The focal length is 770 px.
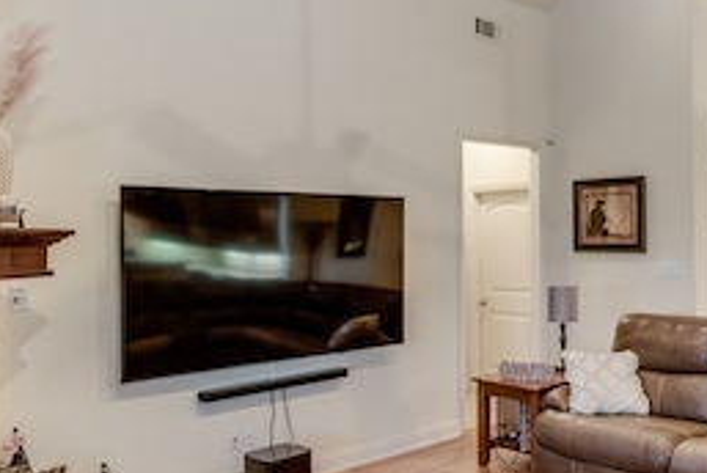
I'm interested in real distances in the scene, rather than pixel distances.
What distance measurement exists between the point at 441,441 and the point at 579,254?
1.77 metres

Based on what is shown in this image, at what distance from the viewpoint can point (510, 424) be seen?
199 inches

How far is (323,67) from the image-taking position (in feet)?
15.8

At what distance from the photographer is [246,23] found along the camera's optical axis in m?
4.50

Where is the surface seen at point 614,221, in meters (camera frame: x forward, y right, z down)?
(5.49, 1.98, -0.11)

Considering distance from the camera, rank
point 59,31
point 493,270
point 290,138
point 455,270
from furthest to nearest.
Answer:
point 493,270, point 455,270, point 290,138, point 59,31

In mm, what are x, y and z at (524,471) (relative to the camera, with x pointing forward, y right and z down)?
(4568, 1058, 1435)

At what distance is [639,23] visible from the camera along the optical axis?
5362 millimetres

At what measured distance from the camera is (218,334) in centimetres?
422

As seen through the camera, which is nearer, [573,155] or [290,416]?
[290,416]

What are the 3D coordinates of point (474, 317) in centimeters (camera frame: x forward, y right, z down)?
(690, 114, 74)

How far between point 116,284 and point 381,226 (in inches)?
62.8

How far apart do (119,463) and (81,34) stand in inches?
81.0

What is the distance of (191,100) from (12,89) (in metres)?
0.99

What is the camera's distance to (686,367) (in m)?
3.98

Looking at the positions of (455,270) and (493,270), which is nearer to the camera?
(455,270)

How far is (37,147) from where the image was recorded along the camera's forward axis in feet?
12.6

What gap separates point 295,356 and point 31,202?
5.04 feet

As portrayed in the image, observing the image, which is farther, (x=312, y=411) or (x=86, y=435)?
(x=312, y=411)

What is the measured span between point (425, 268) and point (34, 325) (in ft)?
7.98

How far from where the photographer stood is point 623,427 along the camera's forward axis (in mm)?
3788

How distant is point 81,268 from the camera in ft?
13.0

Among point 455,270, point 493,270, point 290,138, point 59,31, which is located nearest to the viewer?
point 59,31
